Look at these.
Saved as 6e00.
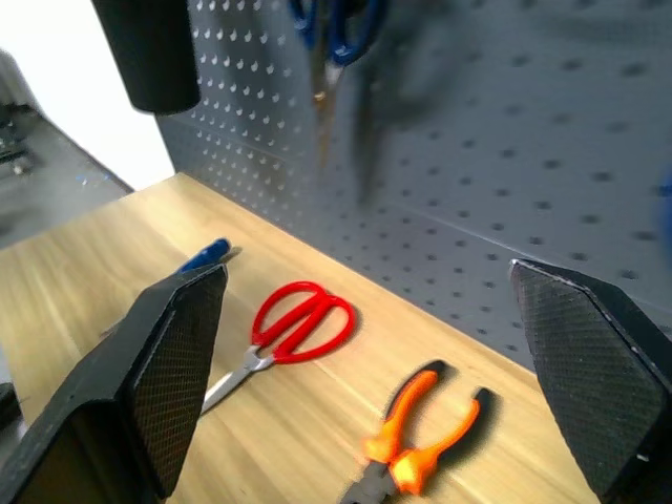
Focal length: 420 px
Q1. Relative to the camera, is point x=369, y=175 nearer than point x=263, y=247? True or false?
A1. True.

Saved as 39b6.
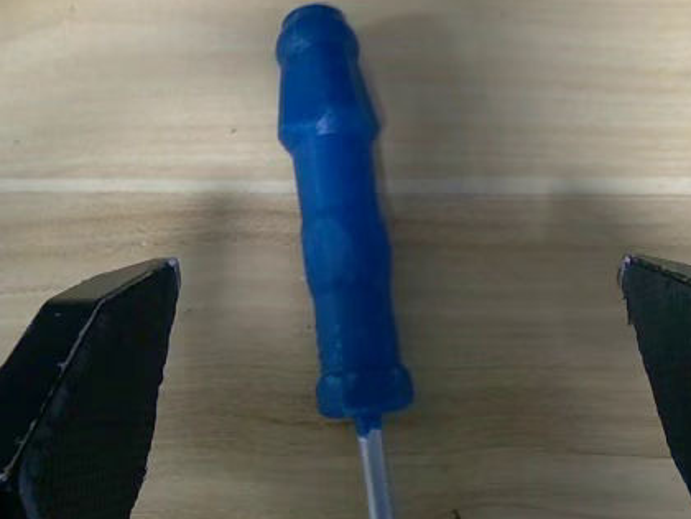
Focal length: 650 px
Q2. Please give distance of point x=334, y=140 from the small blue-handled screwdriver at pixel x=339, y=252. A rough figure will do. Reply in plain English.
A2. Roughly 1 inch.

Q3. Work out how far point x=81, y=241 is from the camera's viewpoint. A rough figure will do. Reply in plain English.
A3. Around 6 inches.

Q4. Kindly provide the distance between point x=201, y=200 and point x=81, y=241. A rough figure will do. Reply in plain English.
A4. Around 1 inch, point to point.

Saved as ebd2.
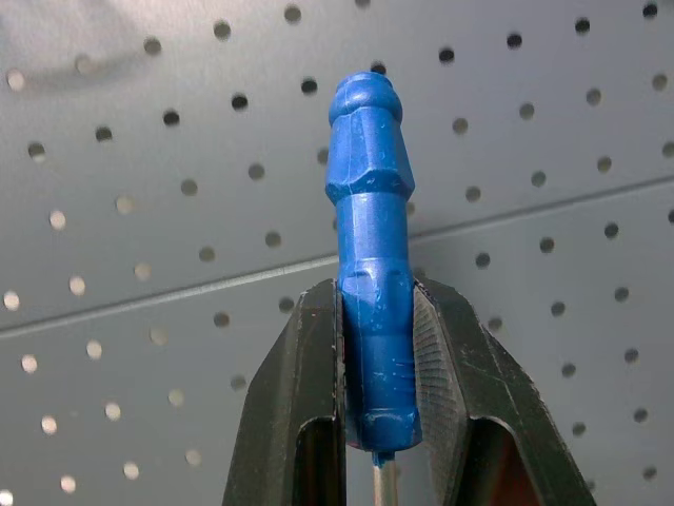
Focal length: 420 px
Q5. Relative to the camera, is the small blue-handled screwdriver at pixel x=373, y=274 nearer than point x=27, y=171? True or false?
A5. True.

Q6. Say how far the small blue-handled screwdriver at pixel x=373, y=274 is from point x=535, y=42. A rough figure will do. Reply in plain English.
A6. Straight line: 6 inches.

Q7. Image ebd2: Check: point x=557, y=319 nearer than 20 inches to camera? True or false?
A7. True.

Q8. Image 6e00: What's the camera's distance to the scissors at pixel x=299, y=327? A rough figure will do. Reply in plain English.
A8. Its depth is about 14 inches.

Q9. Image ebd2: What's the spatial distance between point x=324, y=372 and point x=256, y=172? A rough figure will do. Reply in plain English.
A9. Just about 5 inches.

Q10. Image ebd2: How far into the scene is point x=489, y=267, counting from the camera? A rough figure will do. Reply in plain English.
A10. It's about 7 inches away.

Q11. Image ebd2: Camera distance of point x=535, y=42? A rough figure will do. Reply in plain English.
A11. I'd estimate 7 inches.

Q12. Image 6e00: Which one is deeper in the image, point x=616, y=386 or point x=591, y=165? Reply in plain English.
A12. point x=591, y=165

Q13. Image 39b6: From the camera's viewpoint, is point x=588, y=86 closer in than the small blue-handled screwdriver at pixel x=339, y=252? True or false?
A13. False.

